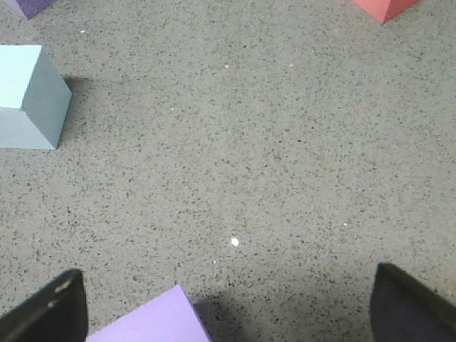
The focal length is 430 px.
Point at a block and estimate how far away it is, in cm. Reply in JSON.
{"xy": [10, 94], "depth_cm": 31.6}
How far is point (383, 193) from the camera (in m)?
0.332
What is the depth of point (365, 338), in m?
0.287
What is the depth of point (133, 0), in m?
0.442
